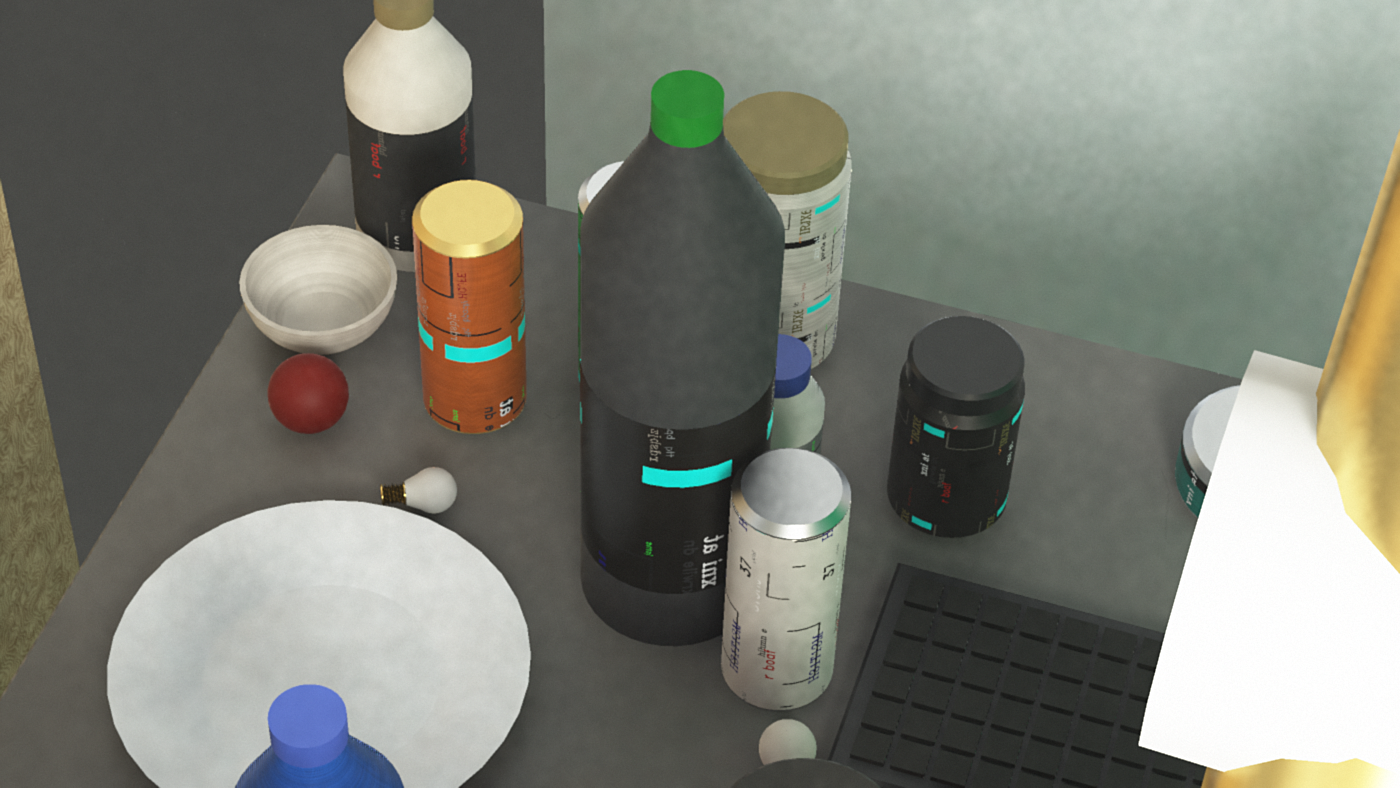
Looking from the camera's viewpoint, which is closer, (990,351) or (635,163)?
(635,163)

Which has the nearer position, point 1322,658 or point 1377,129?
point 1322,658

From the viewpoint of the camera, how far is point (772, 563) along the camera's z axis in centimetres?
125.8

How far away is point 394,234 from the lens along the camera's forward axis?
1513mm

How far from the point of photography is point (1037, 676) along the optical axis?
1.338 meters

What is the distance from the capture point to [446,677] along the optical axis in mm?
1342

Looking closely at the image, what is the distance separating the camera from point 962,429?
135.0 centimetres

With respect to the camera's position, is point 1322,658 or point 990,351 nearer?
point 1322,658

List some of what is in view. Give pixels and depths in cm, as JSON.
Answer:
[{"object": "bottle", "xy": [406, 120], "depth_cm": 145.2}, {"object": "can", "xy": [784, 577], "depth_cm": 126.4}]

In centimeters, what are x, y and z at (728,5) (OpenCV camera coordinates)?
(1.9, -26.0, 190.8)

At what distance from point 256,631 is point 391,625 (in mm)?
64

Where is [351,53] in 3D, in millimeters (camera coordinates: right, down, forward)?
(-179, -175, 1465)

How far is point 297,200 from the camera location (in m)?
2.772

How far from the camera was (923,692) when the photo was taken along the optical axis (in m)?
1.330

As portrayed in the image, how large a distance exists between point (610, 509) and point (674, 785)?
13.0 centimetres

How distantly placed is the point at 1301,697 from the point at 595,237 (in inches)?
25.17

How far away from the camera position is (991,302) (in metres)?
2.026
